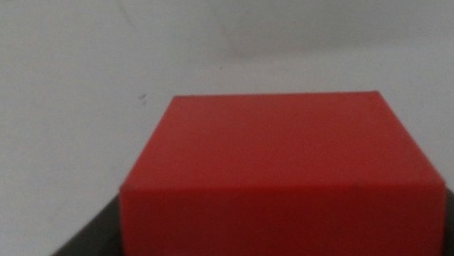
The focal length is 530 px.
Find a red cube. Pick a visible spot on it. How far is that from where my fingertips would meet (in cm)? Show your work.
Where the fingertips would meet: pixel (285, 206), depth ~ 11.9 cm
Red cube: pixel (280, 181), depth ~ 9.2 cm
Forward = object depth - fingertip depth = 9.2 - 11.9 = -2.7 cm
Right of the fingertips ~ -0.2 cm
Down from the fingertips ~ -1.1 cm
Straight-line distance = sqrt(forward**2 + right**2 + down**2) = sqrt((-2.7)**2 + (-0.2)**2 + (-1.1)**2) = 2.9 cm
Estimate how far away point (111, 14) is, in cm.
17.3
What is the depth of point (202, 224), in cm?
9.0
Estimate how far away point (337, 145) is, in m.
0.112
